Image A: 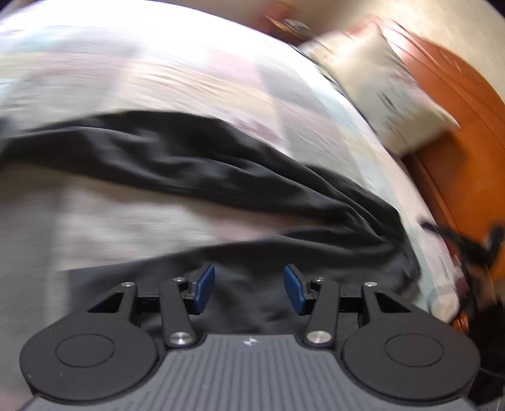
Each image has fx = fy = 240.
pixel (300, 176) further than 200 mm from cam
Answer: yes
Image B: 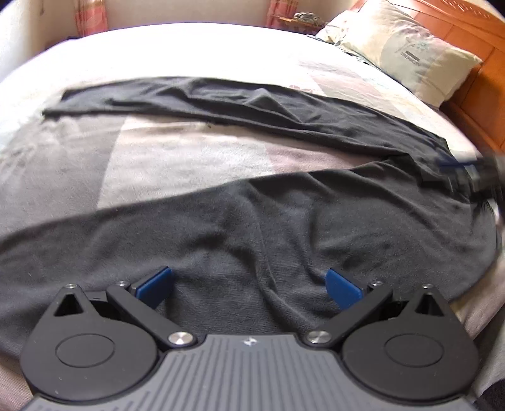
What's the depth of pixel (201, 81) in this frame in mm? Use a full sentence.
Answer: Pixel (201, 81) sits 341 mm from the camera.
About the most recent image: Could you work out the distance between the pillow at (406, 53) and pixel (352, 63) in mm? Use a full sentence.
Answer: The pillow at (406, 53) and pixel (352, 63) sit about 260 mm from each other.
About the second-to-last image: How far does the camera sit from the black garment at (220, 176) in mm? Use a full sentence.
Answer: Measured from the camera, the black garment at (220, 176) is 289 mm away.
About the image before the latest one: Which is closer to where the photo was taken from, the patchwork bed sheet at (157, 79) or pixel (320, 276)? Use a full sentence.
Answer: Of pixel (320, 276) and the patchwork bed sheet at (157, 79), the one nearer the lens is pixel (320, 276).
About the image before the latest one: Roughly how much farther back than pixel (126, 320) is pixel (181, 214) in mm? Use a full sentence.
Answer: The camera's distance to pixel (181, 214) is greater than its distance to pixel (126, 320) by 196 mm.
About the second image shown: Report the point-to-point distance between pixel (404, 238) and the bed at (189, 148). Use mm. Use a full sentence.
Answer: The straight-line distance between pixel (404, 238) and the bed at (189, 148) is 245 mm.
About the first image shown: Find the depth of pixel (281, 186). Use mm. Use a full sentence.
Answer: From where the picture was taken, pixel (281, 186) is about 322 mm away.
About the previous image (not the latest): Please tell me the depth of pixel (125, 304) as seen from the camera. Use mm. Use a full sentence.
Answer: The estimated depth of pixel (125, 304) from the camera is 73 mm.
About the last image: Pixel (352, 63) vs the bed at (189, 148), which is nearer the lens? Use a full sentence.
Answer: When pixel (352, 63) and the bed at (189, 148) are compared by distance to the camera, the closer is the bed at (189, 148).
